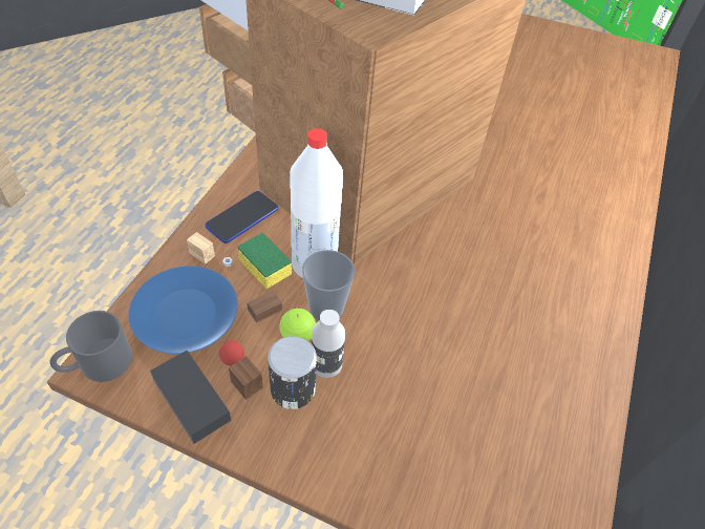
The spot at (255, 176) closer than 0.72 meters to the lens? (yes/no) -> No.
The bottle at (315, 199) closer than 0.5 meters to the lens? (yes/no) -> No.
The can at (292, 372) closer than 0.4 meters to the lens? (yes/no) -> No.
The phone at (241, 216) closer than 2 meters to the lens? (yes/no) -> Yes.
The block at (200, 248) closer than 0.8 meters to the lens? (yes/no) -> No.
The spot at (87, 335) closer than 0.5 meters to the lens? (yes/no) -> No.
